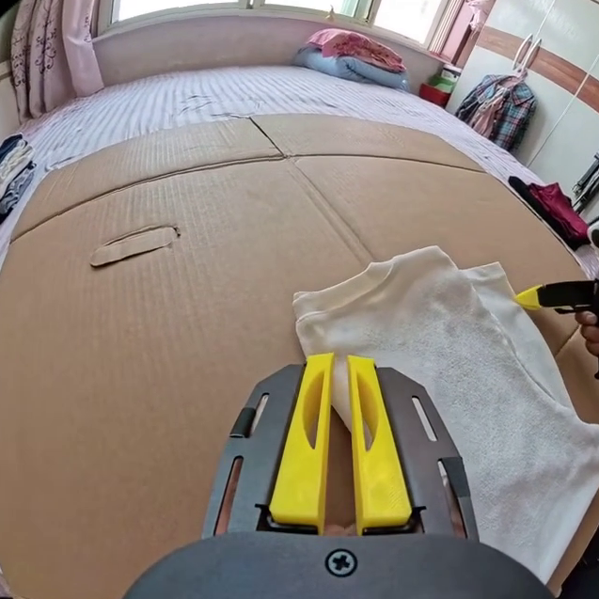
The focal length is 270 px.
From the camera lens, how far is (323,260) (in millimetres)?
321

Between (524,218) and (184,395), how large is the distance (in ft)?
2.908

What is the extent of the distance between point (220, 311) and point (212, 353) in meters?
0.045

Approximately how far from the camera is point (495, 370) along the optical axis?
0.759 feet

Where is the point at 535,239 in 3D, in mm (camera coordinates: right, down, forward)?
(597, -195, 521)

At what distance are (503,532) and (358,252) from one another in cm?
35.8

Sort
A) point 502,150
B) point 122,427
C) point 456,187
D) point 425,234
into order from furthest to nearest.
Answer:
point 502,150 → point 456,187 → point 425,234 → point 122,427

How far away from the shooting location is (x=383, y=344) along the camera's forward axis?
244mm

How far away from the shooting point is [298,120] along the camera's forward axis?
656 millimetres

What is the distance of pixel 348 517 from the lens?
0.155 metres

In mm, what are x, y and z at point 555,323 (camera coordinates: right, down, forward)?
(456, 15, 338)

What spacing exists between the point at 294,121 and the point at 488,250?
22.44 inches

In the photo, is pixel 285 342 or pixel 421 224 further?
pixel 421 224

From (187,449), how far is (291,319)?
0.498 ft

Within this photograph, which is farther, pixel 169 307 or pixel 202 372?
pixel 169 307

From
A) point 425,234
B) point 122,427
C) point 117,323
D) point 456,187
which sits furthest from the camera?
point 456,187

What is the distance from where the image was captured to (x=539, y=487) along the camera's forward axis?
0.154m

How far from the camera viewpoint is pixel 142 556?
119 millimetres

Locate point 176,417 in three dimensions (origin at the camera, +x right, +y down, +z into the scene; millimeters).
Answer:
(-105, 91, 194)

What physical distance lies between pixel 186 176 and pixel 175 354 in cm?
33.4

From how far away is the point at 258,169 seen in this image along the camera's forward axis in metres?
0.447

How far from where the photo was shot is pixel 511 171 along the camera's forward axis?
93.7 centimetres
